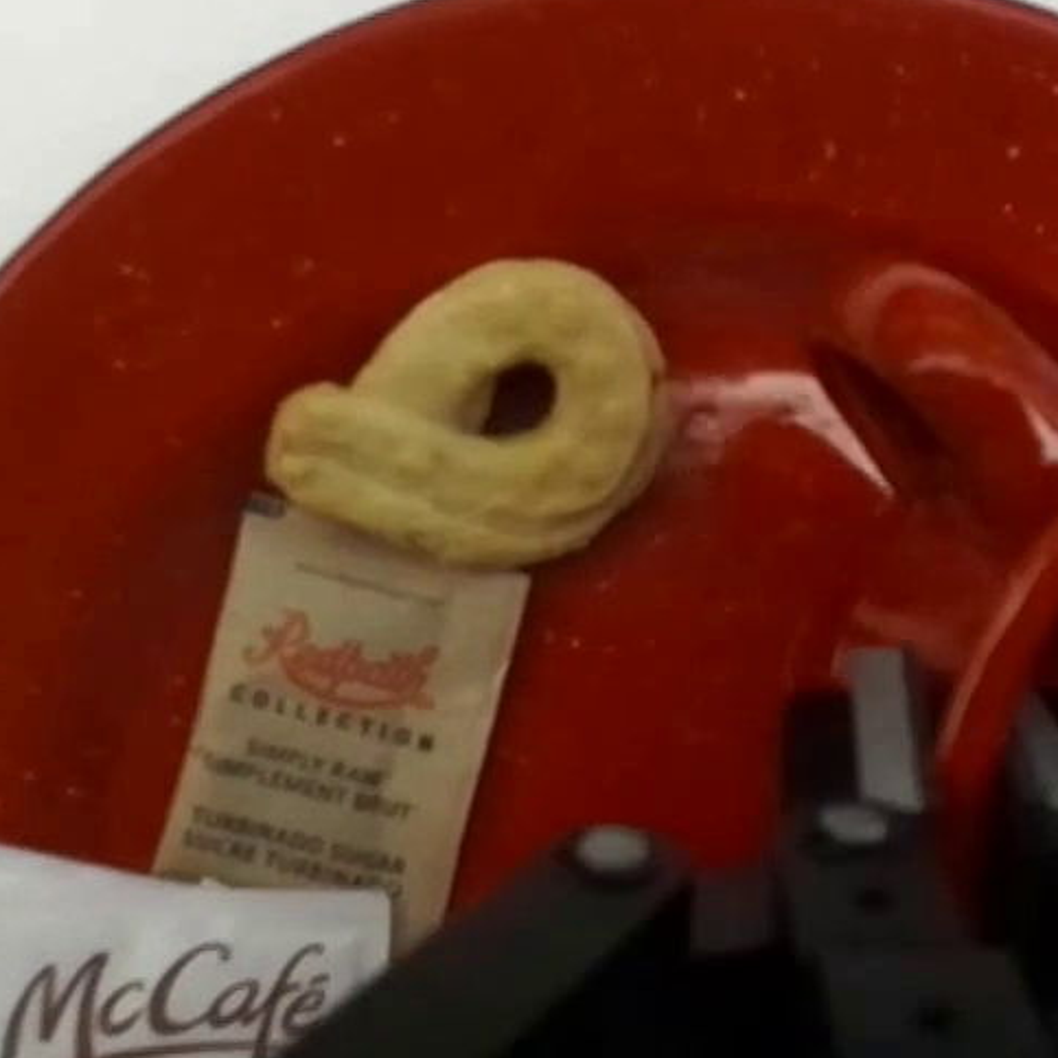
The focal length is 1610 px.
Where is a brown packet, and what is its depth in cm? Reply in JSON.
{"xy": [362, 645], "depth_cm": 22.8}
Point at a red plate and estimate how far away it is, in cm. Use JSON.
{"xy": [713, 123], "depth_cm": 21.9}
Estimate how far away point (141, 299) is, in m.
0.216
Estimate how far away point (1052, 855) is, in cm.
14.1
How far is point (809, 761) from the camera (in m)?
0.146
